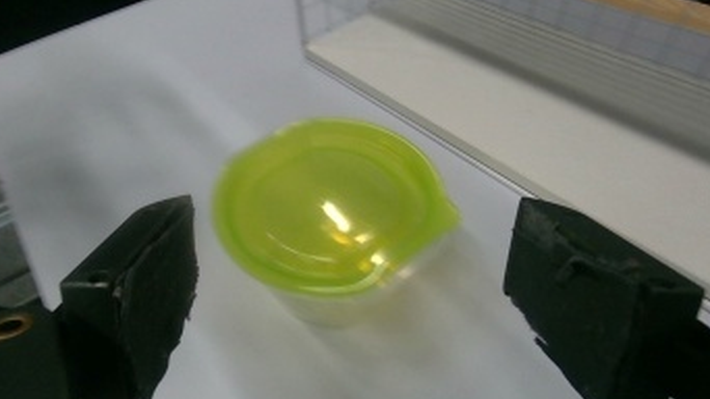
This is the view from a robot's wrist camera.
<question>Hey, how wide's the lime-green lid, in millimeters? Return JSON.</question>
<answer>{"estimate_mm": 100}</answer>
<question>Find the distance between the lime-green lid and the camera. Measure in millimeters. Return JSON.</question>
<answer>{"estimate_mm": 209}</answer>
